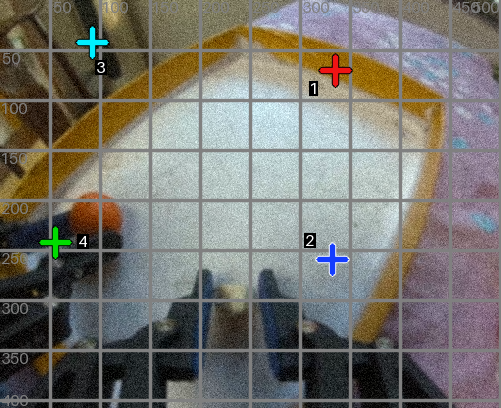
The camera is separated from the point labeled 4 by 13.0 cm.
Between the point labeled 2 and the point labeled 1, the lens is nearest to the point labeled 2.
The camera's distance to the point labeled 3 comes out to 117.6 cm.
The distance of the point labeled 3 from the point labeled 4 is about 174.6 cm.
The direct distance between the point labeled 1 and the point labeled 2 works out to 18.4 cm.
